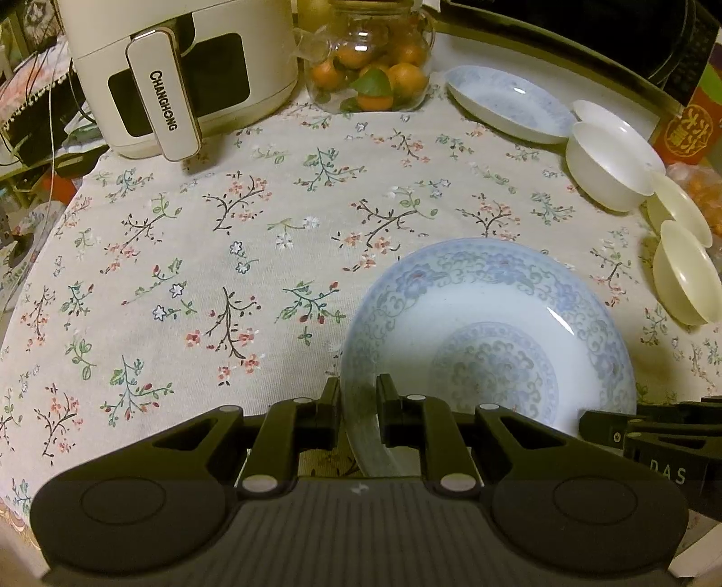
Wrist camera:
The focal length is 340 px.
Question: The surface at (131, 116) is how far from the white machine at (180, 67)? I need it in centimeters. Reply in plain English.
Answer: The real-world distance between the white machine at (180, 67) and the surface at (131, 116) is approximately 10 cm.

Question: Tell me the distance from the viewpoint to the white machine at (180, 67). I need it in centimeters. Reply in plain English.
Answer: Along the camera's viewing axis, the white machine at (180, 67) is 16 cm out.

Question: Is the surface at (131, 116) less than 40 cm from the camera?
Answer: yep

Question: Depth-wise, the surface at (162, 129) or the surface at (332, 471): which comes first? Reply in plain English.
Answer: Measured from the camera, the closer of the surface at (162, 129) and the surface at (332, 471) is the surface at (332, 471).

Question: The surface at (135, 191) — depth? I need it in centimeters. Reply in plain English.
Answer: The surface at (135, 191) lies at roughly 24 cm from the camera.

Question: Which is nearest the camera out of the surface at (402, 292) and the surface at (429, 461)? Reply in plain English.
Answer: Of the surface at (429, 461) and the surface at (402, 292), the one nearer the lens is the surface at (429, 461).

